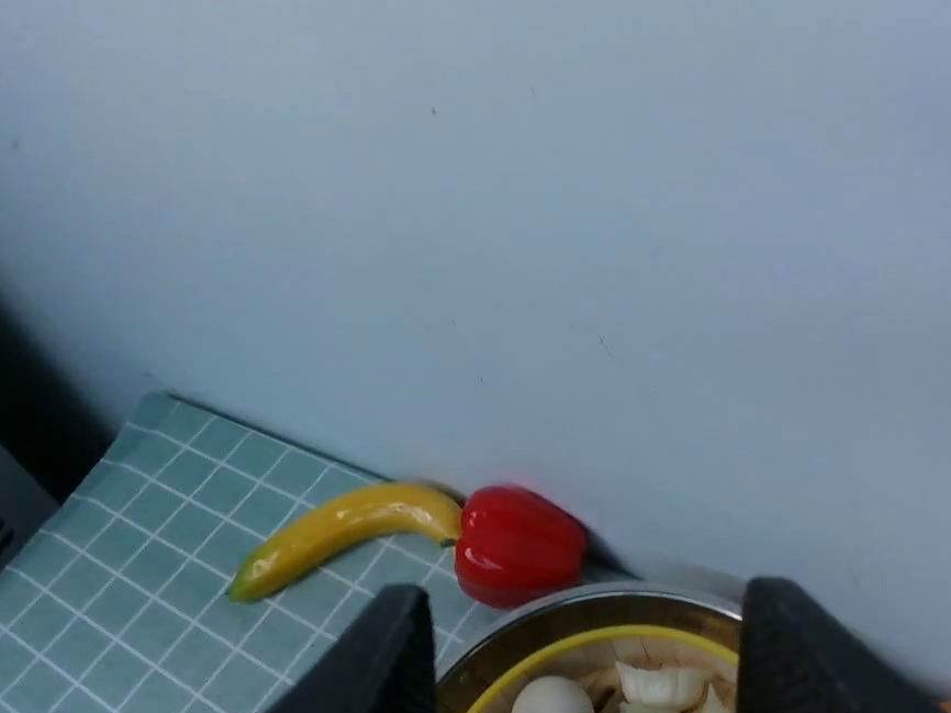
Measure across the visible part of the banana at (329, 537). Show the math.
Real size ≈ 16.0 cm
Endpoints: (244, 562), (453, 502)
Apparent size = √((453 − 244)² + (562 − 502)²) = 217 px
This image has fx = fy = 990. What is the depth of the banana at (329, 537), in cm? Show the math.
Distance = focal length × real size ÷ apparent size = 990 × 16.0 ÷ 217 = 73.0 cm
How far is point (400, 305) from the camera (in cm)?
55.1
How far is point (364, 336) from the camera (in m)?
0.606
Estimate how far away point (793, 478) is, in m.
0.485
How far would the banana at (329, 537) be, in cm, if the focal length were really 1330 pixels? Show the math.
Distance = focal length × real size ÷ apparent size = 1330 × 16.0 ÷ 217 = 98.1 cm
